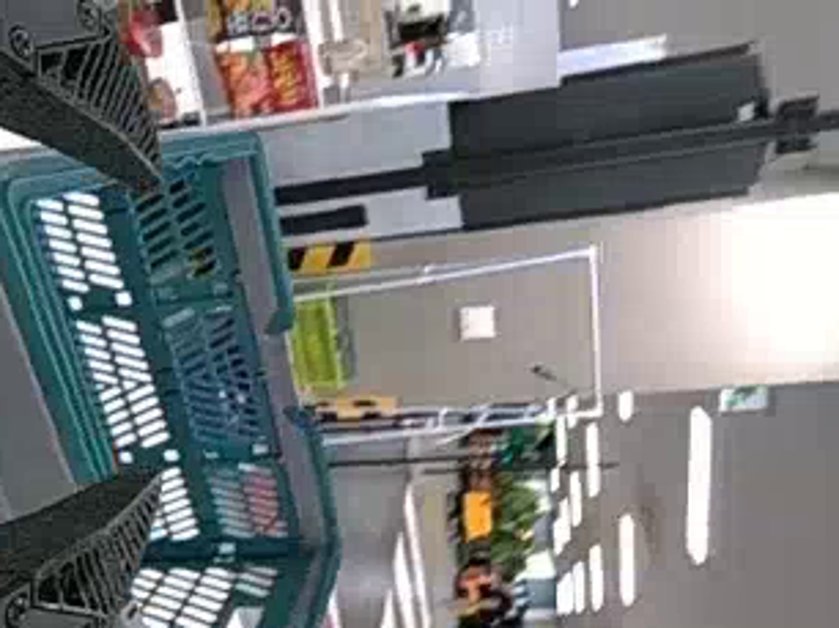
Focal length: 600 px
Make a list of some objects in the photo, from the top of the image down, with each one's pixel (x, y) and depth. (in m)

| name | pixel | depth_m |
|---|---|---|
| red snack bag | [289, 64] | 1.462 |
| red snack bag | [245, 75] | 1.422 |
| ceiling light | [574, 492] | 7.062 |
| ceiling light | [579, 571] | 7.011 |
| ceiling light | [566, 596] | 7.094 |

